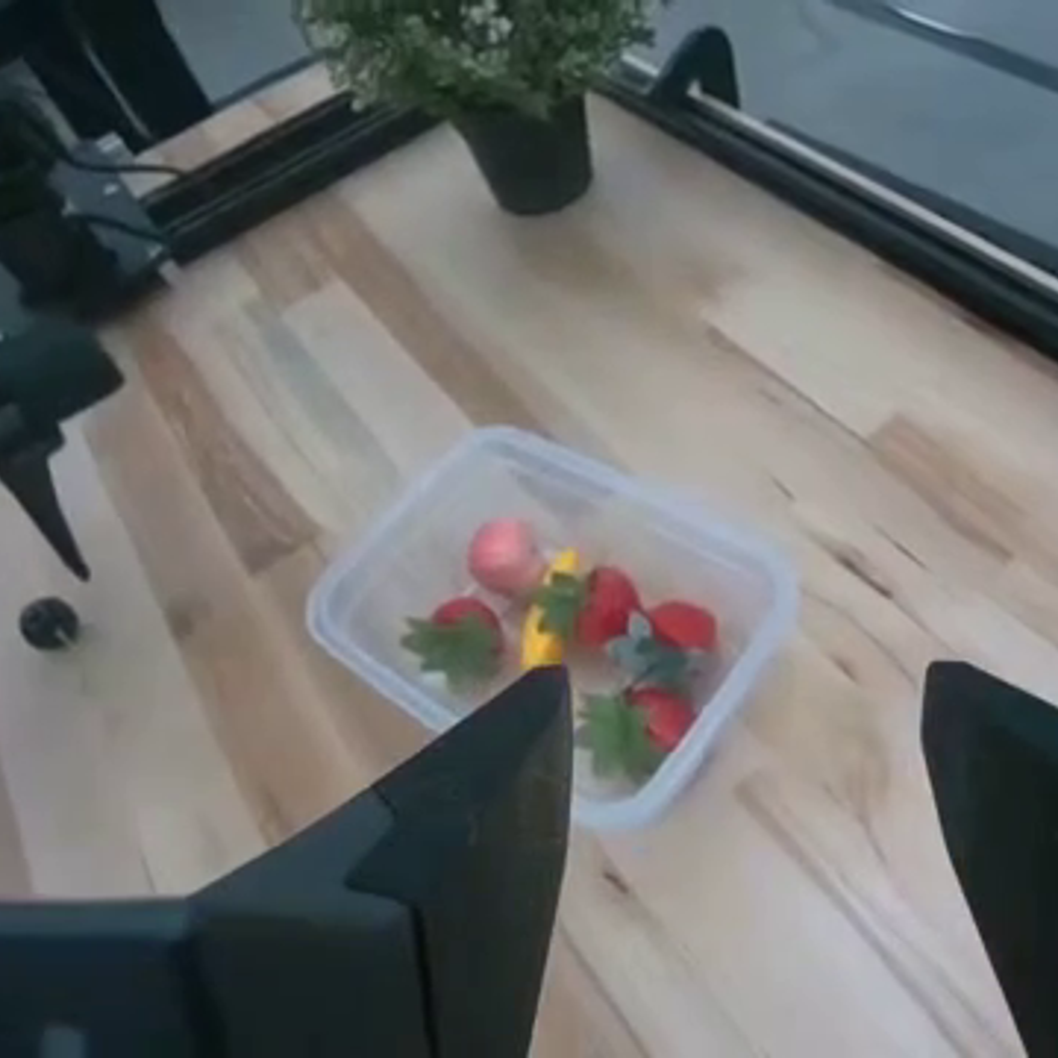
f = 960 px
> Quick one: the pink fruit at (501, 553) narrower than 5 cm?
yes
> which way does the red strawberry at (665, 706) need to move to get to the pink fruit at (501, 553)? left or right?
left
